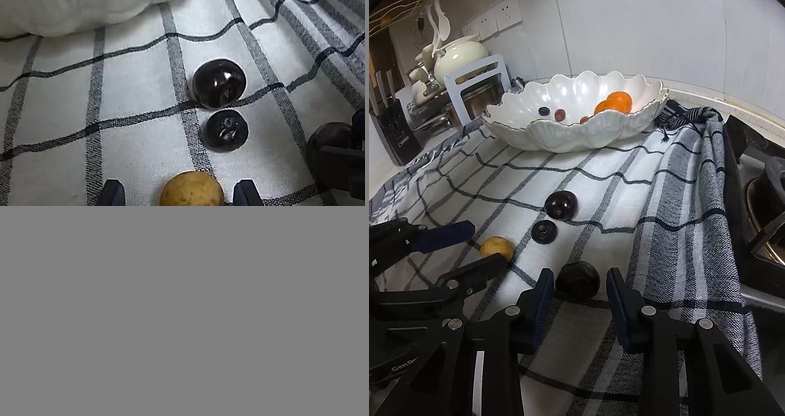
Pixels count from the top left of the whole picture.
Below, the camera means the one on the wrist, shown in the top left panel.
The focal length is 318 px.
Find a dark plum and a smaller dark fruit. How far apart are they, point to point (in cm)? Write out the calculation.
Dark plum: pixel (218, 83), depth ≈ 16.3 cm
Smaller dark fruit: pixel (226, 131), depth ≈ 15.4 cm
Difference across the image ≈ 2.4 cm
Depth difference = 16.3 - 15.4 = 0.9 cm
Distance = √(difference across the image² + depth difference²) = √(2.4² + 0.9²) = 2.6 cm
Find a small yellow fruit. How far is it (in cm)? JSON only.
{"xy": [191, 200], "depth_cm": 12.1}
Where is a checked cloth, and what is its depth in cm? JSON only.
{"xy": [27, 116], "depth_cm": 17.7}
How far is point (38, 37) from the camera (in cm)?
22.7
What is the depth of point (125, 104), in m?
0.18
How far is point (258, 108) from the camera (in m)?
0.17
